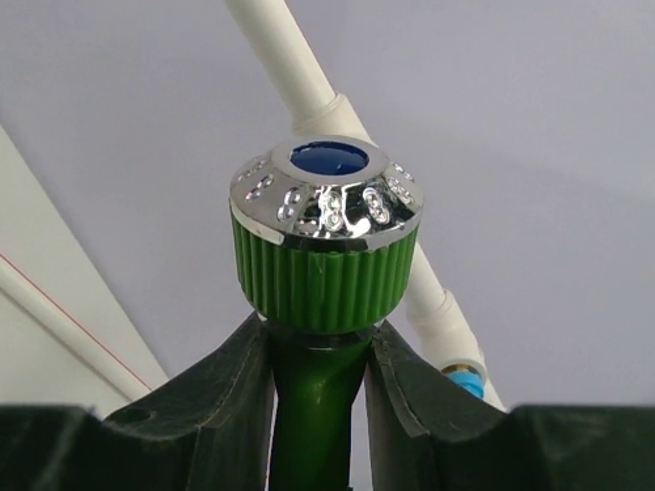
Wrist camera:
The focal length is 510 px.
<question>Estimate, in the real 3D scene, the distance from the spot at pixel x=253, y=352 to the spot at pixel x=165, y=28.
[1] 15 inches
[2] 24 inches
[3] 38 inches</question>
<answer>[2]</answer>
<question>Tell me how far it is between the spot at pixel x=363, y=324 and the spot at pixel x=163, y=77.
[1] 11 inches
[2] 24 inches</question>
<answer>[2]</answer>
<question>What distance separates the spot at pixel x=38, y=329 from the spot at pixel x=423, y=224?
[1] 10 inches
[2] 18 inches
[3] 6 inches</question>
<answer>[2]</answer>
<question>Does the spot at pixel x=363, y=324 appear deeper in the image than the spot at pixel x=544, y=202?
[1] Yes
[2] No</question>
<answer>[2]</answer>
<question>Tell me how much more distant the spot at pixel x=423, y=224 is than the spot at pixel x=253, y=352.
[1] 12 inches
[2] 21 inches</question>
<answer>[2]</answer>
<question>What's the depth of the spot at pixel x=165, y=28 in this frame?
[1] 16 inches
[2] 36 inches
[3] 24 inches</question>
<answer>[3]</answer>
